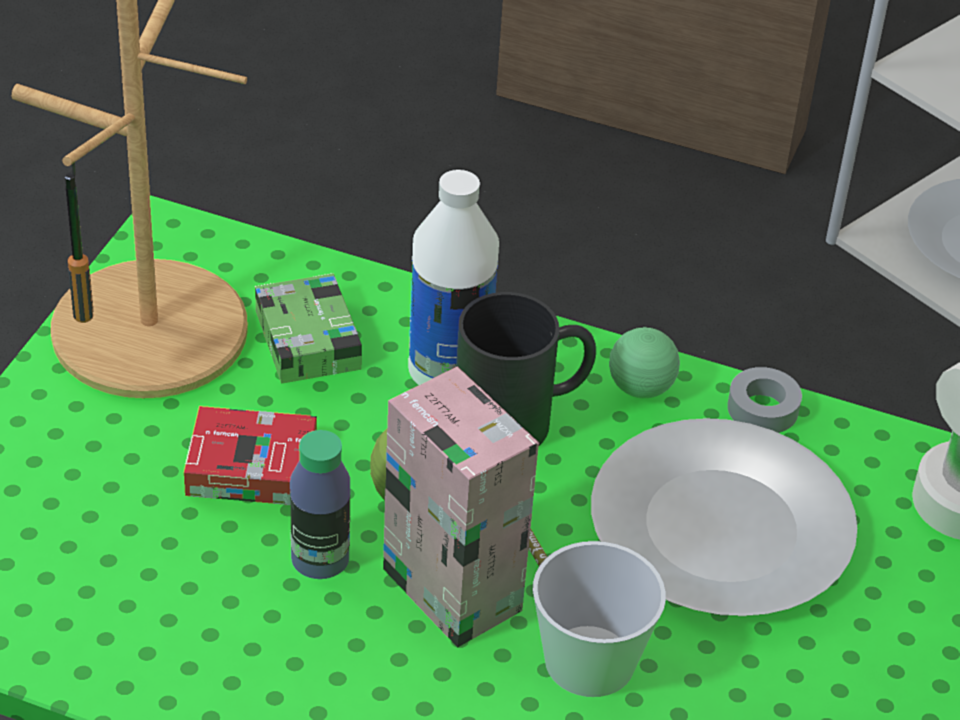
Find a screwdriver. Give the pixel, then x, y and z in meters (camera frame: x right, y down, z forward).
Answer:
[77,259], at (-0.295, -0.074, 1.616)

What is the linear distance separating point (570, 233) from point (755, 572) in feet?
4.286

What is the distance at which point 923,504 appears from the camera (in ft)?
5.528

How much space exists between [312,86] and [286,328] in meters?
1.387

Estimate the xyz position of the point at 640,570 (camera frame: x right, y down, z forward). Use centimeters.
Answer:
(11.3, 14.8, 155.3)

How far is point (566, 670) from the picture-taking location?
1.536 meters

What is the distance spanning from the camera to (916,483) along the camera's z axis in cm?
169.7

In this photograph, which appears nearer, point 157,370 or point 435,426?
point 435,426

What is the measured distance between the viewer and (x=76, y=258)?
1.615 meters

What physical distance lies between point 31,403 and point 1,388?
1.19 inches

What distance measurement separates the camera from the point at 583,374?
173.6cm

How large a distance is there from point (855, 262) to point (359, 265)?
1.175 meters

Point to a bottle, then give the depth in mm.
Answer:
(448,273), 1681 mm

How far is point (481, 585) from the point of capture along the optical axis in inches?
61.04

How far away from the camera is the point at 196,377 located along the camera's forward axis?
1752mm

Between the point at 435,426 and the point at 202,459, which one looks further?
the point at 202,459

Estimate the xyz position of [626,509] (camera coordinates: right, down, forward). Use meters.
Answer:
(0.111, 0.114, 1.674)

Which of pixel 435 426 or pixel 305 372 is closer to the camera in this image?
pixel 435 426

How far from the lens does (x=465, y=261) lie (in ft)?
5.503
